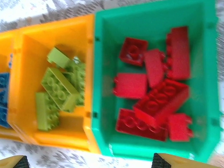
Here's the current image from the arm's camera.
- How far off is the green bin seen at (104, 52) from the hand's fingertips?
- approx 143 mm
